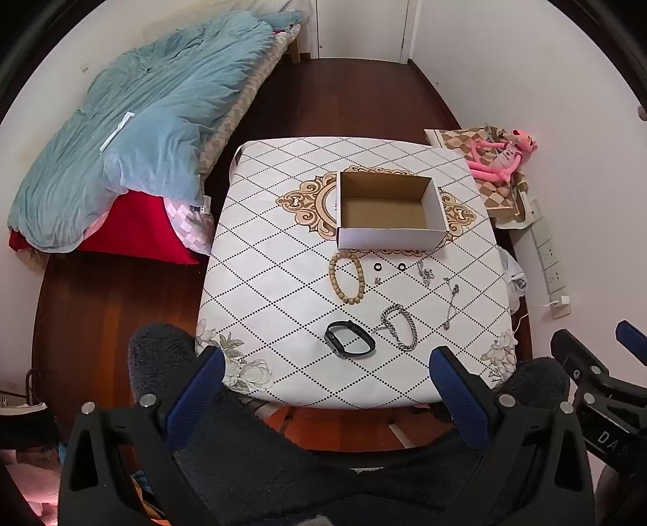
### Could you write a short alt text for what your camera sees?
A bedroom seen from above, with an open box and several pieces of jewellery on a table beside a bed.

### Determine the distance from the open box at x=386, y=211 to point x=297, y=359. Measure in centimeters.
31.4 centimetres.

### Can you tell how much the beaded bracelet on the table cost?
No, I can't tell its price from the photo.

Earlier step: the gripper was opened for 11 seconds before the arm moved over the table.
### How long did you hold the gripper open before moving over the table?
11 seconds.

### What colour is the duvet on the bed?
The duvet is light blue.

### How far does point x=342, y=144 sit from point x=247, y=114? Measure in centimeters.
121.7 centimetres.

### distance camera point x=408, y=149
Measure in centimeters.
53.4 centimetres.

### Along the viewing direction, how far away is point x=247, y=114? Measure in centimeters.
132.5 centimetres.

